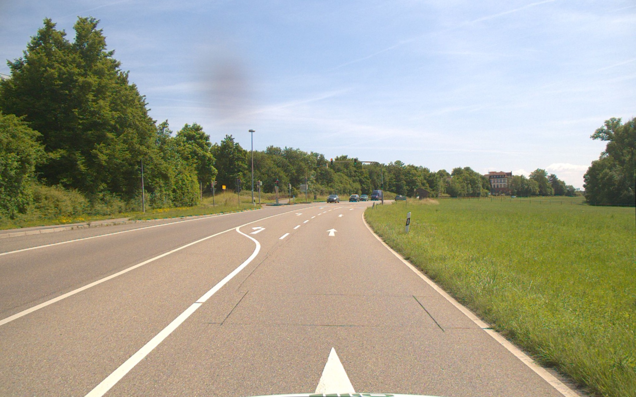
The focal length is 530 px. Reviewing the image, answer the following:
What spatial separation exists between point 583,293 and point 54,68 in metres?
32.6

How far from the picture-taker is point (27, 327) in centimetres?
609

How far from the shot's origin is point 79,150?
1505 inches

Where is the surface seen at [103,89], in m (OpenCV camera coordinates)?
(-14.70, -6.75, 35.80)

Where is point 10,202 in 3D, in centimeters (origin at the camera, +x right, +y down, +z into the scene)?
(-1452, 33, 2480)

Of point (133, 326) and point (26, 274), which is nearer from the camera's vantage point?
point (133, 326)

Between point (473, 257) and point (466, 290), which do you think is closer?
point (466, 290)

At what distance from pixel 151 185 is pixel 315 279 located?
40186mm

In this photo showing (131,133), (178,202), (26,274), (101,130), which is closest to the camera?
(26,274)

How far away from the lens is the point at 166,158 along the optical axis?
53.8 metres

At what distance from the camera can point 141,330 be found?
6.10 meters

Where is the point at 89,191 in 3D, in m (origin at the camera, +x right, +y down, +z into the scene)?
(-15.42, -0.26, 35.35)

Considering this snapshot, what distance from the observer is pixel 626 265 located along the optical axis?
11.2m

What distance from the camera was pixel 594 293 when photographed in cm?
843

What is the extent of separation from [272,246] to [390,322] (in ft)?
32.9

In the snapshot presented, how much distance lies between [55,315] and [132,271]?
3.68m

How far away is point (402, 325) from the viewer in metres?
6.58

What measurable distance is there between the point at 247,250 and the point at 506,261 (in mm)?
6945

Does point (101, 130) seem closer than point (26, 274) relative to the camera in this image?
No

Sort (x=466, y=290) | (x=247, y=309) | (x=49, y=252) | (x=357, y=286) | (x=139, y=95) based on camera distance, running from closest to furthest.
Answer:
(x=247, y=309)
(x=466, y=290)
(x=357, y=286)
(x=49, y=252)
(x=139, y=95)

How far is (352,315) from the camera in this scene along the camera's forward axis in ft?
22.9

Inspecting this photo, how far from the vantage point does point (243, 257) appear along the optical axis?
1328 centimetres

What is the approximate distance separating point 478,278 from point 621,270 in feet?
12.2
